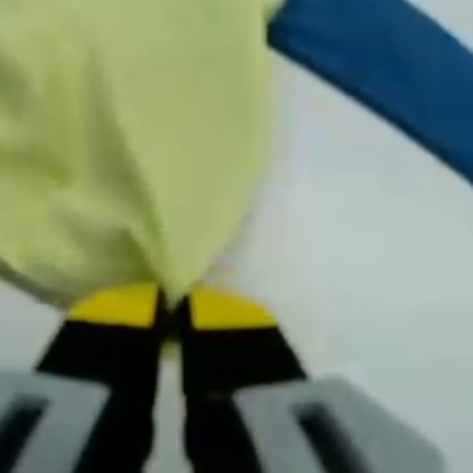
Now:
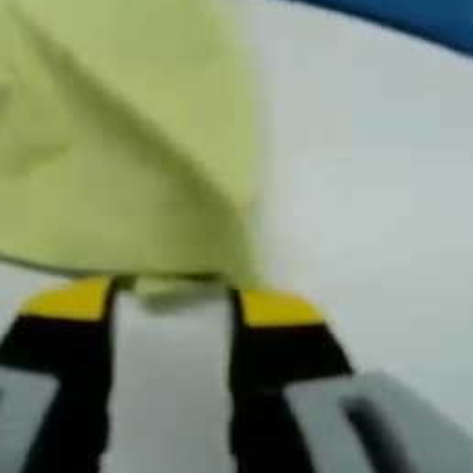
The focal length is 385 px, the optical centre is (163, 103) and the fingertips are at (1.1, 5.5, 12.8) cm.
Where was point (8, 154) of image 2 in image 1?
[20, 161]
